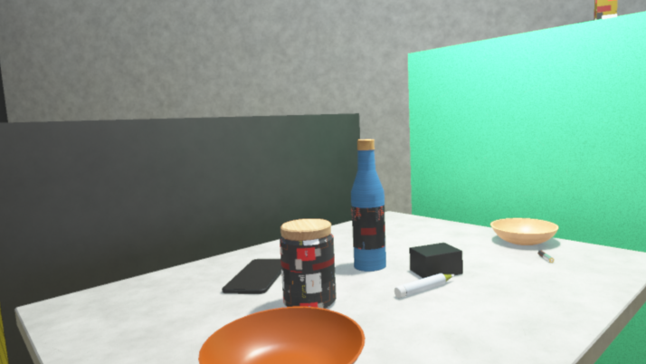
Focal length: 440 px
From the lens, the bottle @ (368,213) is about 755 mm away.
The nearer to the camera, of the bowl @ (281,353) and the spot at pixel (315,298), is the bowl @ (281,353).
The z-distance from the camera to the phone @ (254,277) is 753 mm.
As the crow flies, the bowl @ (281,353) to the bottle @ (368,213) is 312 mm.
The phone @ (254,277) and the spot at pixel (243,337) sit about 240 mm from each other.
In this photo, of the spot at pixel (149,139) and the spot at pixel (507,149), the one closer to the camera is the spot at pixel (149,139).
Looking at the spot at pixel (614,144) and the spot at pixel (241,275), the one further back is the spot at pixel (614,144).
